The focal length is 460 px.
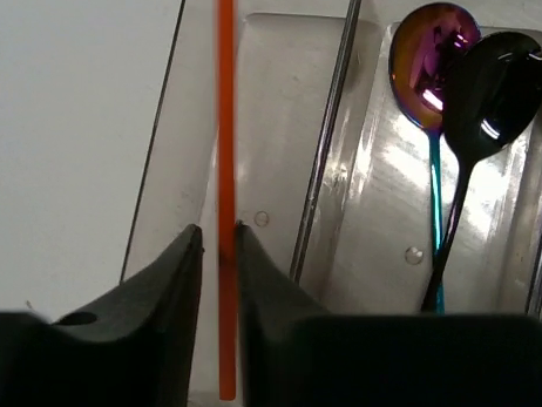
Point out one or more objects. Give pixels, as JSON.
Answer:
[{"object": "orange chopstick", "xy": [225, 130]}]

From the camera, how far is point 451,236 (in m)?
0.214

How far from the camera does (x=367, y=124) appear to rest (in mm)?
232

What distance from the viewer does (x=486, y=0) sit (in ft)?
0.605

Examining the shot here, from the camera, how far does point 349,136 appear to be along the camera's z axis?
235 mm

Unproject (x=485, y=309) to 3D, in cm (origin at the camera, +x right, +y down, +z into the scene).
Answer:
(9.4, 4.7, 21.1)

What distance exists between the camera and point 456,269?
21.6cm

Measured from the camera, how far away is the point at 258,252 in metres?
0.116

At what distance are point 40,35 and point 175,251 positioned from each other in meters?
0.269

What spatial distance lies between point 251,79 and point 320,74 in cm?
3.9

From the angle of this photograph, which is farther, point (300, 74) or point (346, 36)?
point (300, 74)

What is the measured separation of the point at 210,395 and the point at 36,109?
0.718 feet

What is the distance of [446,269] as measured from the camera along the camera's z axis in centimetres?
21.7

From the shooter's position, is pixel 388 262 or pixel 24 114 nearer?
pixel 388 262

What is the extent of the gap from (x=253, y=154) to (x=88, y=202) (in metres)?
0.115

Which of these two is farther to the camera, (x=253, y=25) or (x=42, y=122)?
(x=42, y=122)

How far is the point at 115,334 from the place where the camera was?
0.061m

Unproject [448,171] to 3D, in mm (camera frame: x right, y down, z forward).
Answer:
(82, -15, 219)
